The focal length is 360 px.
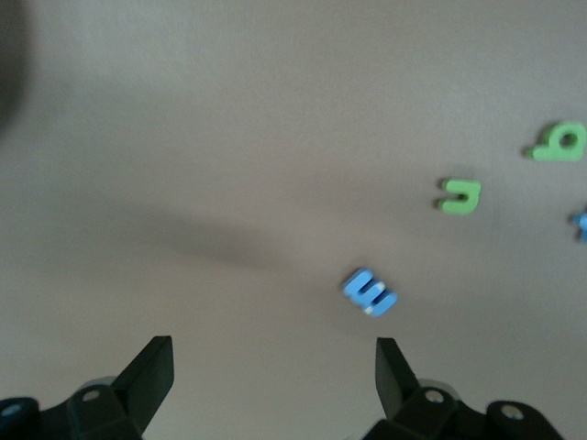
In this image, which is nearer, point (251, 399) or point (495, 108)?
point (495, 108)

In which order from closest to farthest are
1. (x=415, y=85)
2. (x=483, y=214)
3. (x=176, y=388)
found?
1. (x=415, y=85)
2. (x=483, y=214)
3. (x=176, y=388)

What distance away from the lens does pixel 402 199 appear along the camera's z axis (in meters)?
0.25

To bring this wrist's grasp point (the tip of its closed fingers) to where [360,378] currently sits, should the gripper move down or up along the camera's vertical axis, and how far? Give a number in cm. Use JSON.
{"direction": "down", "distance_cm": 6.8}

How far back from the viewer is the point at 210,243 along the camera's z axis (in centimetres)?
26.6

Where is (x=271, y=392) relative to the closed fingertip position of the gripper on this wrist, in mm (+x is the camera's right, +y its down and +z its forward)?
(-11, 83, 141)

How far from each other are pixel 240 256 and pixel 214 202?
0.04 meters

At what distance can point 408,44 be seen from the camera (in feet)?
0.73

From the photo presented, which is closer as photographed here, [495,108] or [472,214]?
[495,108]

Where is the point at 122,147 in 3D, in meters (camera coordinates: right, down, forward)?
(-0.122, -0.054, 0.247)

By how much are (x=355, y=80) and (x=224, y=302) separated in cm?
19.0

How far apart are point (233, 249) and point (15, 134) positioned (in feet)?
0.56

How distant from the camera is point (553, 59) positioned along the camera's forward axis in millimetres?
223

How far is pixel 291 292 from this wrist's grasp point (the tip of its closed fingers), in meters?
0.11

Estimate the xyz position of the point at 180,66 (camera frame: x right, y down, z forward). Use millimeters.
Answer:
(-76, -103, 231)

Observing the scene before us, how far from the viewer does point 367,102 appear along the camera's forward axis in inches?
9.21

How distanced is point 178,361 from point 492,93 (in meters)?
0.31

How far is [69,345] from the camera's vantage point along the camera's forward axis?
0.973 ft

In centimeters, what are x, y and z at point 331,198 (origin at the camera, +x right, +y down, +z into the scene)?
(2.5, -1.8, 25.4)

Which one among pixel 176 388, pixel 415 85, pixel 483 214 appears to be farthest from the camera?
pixel 176 388

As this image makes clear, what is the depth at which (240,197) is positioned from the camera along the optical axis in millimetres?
255

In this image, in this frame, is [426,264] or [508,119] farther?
[426,264]

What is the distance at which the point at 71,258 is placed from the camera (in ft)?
0.90

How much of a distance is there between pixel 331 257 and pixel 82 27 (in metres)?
0.23

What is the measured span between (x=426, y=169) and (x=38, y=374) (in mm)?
361

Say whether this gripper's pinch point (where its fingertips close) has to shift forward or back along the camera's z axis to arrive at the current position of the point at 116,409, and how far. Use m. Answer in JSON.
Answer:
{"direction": "back", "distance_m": 0.067}

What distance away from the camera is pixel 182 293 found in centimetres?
27.9
